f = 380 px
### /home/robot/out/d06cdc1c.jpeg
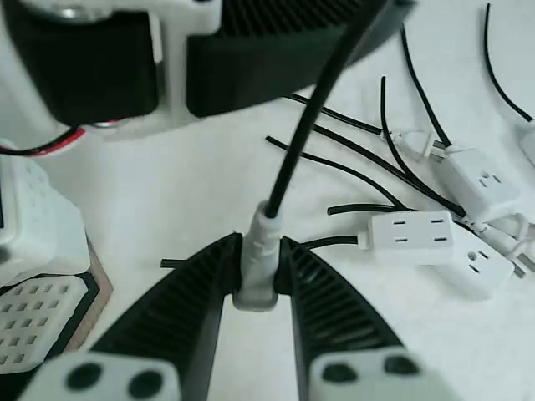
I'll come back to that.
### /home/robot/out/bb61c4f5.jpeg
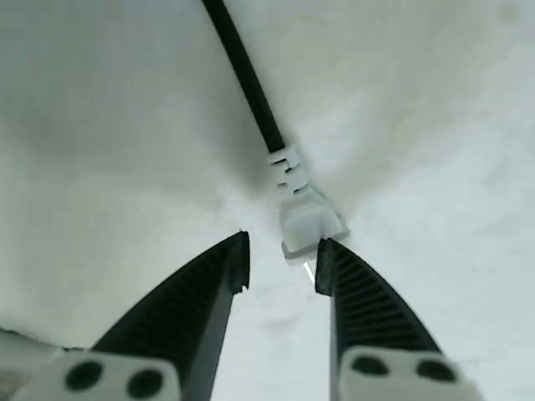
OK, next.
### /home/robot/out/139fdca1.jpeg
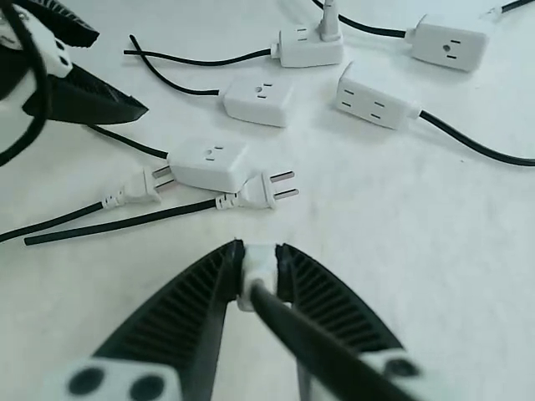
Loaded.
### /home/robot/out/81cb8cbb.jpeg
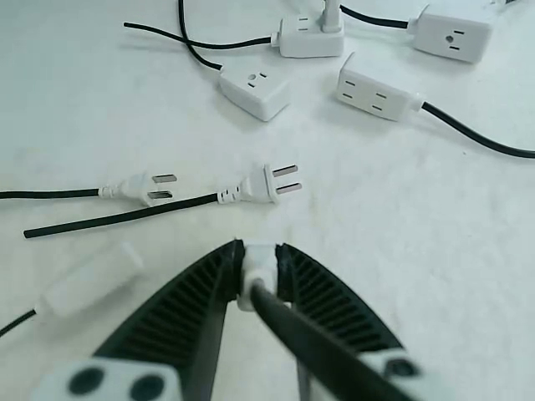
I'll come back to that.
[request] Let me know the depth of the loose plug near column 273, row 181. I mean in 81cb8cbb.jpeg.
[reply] About 22.8 cm.
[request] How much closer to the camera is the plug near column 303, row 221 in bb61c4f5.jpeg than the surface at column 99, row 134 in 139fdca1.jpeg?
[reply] 15.3 cm.
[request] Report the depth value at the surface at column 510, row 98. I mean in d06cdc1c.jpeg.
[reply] About 31.2 cm.
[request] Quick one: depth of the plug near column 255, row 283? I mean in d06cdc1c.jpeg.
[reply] About 12.3 cm.
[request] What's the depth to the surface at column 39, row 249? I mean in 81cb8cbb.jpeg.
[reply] About 23.7 cm.
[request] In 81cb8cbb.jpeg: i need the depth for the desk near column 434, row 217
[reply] About 21.0 cm.
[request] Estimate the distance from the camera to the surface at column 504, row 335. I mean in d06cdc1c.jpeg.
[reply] About 23.6 cm.
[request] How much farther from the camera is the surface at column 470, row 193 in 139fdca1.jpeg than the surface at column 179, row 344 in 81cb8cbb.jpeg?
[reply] 13.3 cm.
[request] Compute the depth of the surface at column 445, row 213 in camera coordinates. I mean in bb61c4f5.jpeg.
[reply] About 13.0 cm.
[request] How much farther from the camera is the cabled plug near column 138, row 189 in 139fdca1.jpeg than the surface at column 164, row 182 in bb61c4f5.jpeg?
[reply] 11.8 cm.
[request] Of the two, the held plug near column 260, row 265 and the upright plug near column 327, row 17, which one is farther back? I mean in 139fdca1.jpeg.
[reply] The upright plug.
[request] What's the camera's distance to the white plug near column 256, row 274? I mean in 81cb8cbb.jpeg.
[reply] About 11.9 cm.
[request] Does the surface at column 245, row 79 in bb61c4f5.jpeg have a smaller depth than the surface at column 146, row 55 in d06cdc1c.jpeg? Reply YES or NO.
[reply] NO.
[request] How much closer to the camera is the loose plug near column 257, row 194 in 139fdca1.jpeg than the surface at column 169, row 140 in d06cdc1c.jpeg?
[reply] 4.8 cm.
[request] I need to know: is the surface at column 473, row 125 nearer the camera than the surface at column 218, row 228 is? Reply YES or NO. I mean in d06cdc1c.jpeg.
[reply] NO.
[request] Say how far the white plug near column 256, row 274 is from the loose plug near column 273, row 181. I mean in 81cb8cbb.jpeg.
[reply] About 11.5 cm.
